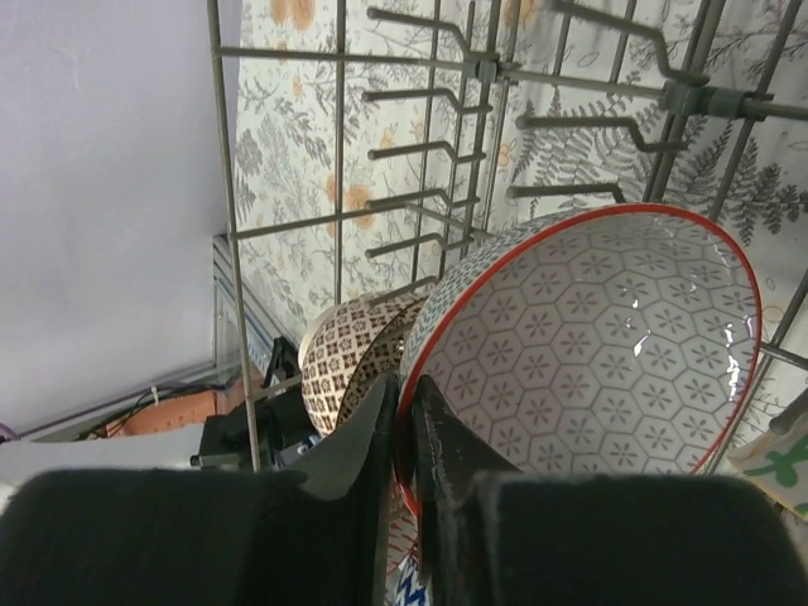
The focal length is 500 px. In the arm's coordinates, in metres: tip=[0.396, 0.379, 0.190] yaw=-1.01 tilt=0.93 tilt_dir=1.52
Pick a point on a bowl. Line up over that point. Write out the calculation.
Bowl: at (590, 340)
Going straight down, the gripper lands at: (450, 349)
Offset right in the picture: about 0.023 m
Offset up in the picture: about -0.005 m
Picture right, in the arm's axes = (cos(yaw), sin(yaw)) = (cos(-1.01), sin(-1.01)) = (0.532, -0.847)
Picture up, in the arm's axes = (-sin(yaw), cos(yaw)) = (0.847, 0.532)
Move = offset right * picture right + offset up * picture up = 0.023 * (0.532, -0.847) + (-0.005) * (0.847, 0.532) = (0.008, -0.022) m
New position = tip + move = (0.396, 0.379) + (0.008, -0.022) = (0.404, 0.357) m
Length of the move = sqrt(0.008^2 + (-0.022)^2) = 0.023 m
Lined up before moving (within 0.02 m)? 0.023 >= 0.02, so no
